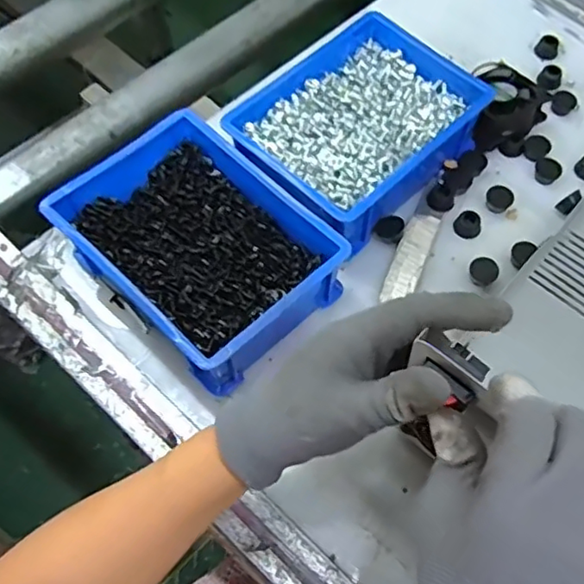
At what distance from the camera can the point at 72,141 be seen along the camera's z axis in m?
0.63

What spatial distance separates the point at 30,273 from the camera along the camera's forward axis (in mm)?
530

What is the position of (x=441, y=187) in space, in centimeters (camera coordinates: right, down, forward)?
(13.7, -9.1, 54.9)

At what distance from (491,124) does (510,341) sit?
8.49 inches

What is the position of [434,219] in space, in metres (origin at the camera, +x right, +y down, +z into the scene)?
(0.130, -0.063, 0.544)

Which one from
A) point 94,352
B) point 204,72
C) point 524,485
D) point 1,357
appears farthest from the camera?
point 1,357

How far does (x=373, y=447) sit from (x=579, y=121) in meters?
0.40

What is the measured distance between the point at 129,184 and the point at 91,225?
0.173 ft

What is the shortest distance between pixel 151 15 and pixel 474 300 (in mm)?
675

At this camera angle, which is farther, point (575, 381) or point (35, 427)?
point (35, 427)

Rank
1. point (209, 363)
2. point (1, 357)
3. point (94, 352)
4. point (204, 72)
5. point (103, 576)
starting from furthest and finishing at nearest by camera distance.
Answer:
point (1, 357) → point (204, 72) → point (94, 352) → point (209, 363) → point (103, 576)

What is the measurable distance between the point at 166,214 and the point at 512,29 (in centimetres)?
42.8

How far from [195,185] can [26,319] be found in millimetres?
177

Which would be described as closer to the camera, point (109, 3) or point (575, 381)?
point (575, 381)

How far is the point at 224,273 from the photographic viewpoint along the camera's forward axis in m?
0.49

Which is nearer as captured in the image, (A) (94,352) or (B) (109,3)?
(A) (94,352)

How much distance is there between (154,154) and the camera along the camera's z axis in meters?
0.53

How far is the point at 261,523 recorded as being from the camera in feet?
1.35

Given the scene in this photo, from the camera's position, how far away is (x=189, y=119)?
0.53 meters

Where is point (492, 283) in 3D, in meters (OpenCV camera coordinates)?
(0.172, -0.006, 0.500)

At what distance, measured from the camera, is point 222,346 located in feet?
1.39

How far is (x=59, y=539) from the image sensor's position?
0.34 m

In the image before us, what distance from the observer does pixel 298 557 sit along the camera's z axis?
395 millimetres
